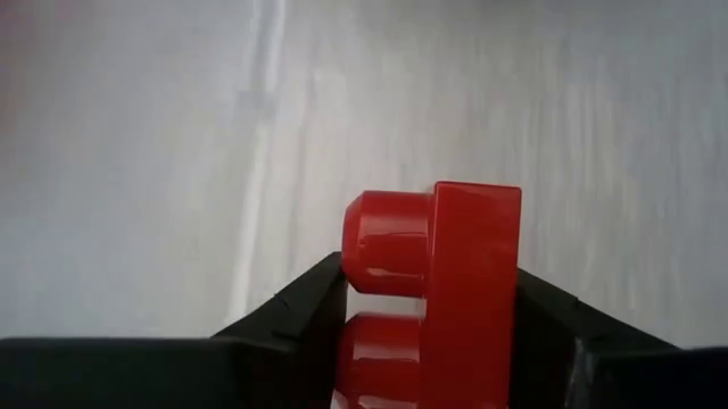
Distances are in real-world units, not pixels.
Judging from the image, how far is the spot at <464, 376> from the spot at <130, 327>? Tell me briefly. I'd say 15.7 centimeters.
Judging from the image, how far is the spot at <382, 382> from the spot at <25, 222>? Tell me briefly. I'd say 19.6 centimeters.
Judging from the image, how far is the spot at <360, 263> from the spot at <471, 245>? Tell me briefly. I'd say 2.6 centimeters.
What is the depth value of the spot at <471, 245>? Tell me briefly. Around 8.1 centimeters.
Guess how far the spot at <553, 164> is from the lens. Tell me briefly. The camera is 19.7 centimeters from the spot at <553, 164>.
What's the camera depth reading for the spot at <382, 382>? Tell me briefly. The camera is 8.3 centimeters from the spot at <382, 382>.
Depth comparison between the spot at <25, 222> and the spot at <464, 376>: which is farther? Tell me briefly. It's the spot at <25, 222>.
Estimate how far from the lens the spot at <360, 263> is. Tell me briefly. About 8.8 centimeters.
